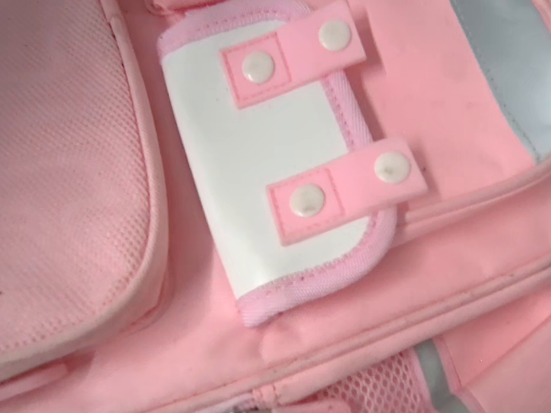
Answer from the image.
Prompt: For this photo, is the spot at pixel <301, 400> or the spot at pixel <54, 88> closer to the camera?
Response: spot at pixel <301, 400>

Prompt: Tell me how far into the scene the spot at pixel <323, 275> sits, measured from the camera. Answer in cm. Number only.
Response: 13.6

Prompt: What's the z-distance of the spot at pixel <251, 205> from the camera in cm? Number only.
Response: 14.9

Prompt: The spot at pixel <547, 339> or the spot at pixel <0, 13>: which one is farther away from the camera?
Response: spot at pixel <0, 13>

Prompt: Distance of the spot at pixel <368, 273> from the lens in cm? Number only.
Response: 14.6

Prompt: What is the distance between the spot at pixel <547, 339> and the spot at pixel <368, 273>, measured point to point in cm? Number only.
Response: 7.6

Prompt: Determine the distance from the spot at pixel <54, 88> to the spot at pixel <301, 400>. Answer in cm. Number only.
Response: 14.5

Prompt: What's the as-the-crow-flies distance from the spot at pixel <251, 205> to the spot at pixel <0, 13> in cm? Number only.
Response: 13.2

